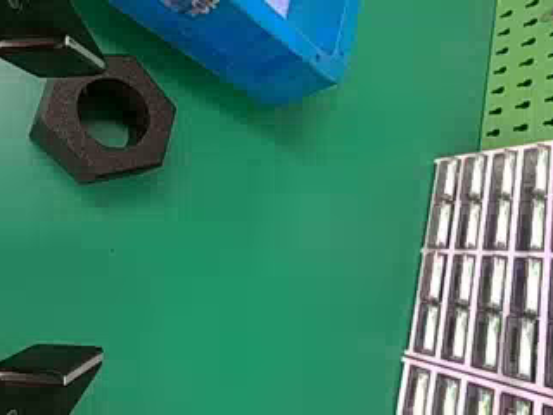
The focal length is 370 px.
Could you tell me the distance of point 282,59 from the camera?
32.7cm

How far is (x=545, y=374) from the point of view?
419 mm

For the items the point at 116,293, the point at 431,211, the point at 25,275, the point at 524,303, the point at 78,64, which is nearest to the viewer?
the point at 78,64

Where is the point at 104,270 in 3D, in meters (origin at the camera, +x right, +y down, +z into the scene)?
(-0.142, 0.052, 0.308)

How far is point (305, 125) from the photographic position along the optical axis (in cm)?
45.7

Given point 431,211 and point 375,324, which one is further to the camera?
point 431,211

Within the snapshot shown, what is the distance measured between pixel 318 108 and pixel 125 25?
0.24 meters

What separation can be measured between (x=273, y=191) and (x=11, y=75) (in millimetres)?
254

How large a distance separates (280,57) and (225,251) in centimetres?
19.1

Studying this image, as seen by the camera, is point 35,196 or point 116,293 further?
point 116,293

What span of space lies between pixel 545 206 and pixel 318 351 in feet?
1.15

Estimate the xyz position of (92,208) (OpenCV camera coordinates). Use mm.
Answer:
(-150, 1, 306)

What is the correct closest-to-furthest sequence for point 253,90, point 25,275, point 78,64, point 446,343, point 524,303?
1. point 78,64
2. point 25,275
3. point 253,90
4. point 524,303
5. point 446,343

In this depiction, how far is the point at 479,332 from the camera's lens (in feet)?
1.60

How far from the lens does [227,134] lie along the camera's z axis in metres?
0.39

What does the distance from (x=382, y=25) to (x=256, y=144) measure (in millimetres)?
321

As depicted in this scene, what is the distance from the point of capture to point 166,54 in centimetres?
35.4

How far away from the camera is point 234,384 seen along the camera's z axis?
1.240 feet

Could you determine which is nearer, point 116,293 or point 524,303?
point 116,293

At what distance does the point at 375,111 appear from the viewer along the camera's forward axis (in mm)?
544

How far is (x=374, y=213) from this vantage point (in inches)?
20.91

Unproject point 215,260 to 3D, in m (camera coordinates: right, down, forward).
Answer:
(-0.061, 0.052, 0.372)

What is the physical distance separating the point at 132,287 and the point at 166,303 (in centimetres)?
3.5
